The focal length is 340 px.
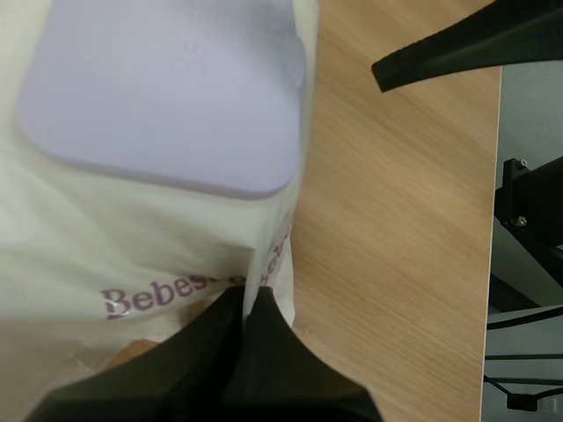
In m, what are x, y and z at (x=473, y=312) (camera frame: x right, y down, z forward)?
(0.123, 0.068, 0.225)

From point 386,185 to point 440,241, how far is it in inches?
2.14

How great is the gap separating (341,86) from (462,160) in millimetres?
121

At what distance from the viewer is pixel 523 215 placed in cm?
29.0

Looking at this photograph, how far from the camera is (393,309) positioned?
0.198 metres

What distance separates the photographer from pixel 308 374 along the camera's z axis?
6.4 cm

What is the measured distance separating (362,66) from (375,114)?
47 mm

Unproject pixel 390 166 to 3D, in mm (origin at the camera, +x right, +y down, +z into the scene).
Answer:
(72, -31, 242)

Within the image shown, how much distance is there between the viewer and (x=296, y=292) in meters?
0.176

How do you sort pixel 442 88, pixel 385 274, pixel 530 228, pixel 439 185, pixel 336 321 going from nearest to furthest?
pixel 336 321, pixel 385 274, pixel 439 185, pixel 530 228, pixel 442 88

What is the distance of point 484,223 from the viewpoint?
26.5cm

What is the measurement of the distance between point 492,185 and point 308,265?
200mm

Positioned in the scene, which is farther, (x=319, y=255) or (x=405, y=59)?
(x=319, y=255)

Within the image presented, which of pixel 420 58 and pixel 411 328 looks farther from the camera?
pixel 411 328

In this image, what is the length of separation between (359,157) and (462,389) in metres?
0.154

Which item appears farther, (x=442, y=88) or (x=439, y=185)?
(x=442, y=88)

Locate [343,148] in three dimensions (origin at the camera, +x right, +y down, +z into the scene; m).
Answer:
(0.037, -0.042, 0.229)

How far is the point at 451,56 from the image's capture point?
0.363 ft

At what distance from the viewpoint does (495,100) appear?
0.351 metres

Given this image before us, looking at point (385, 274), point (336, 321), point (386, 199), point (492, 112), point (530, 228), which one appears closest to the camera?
point (336, 321)

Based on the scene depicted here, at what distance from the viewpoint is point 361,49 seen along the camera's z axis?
282mm

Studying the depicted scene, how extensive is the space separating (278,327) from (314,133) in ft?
0.512

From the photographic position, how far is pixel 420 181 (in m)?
0.250
